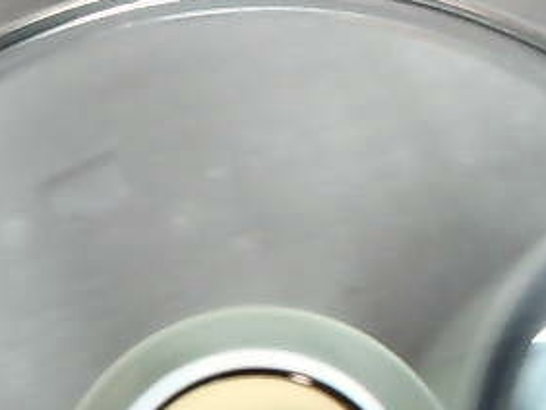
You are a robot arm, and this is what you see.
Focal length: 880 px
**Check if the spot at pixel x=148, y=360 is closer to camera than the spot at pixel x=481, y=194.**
Yep

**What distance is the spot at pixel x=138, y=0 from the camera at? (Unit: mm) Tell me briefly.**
About 186 millimetres from the camera.

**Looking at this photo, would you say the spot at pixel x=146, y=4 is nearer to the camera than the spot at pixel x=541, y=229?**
Yep

